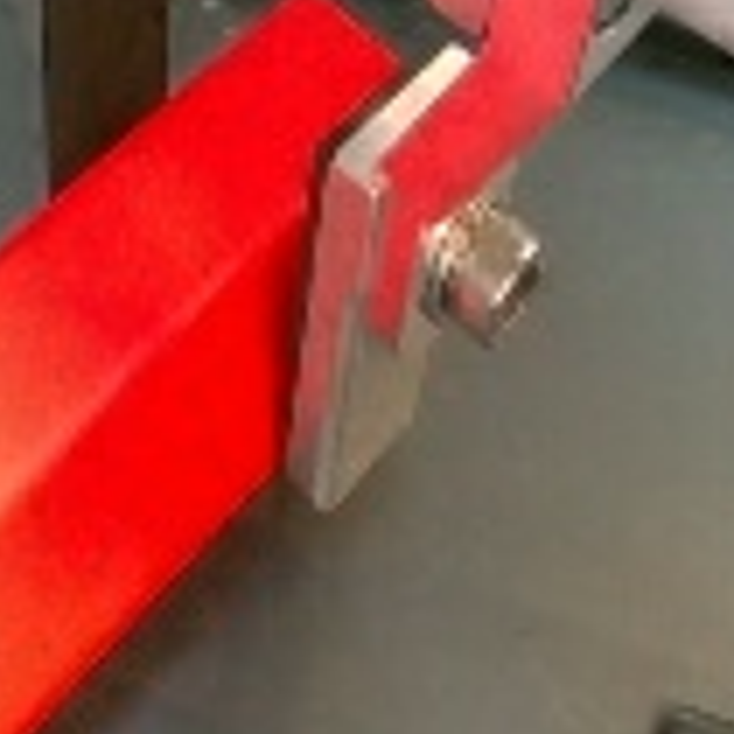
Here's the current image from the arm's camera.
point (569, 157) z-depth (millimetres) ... 209
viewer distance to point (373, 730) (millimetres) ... 149
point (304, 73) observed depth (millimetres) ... 154
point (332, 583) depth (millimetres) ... 158
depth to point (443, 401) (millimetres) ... 177
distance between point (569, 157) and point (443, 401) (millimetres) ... 50
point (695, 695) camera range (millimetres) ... 160
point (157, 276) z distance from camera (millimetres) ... 133
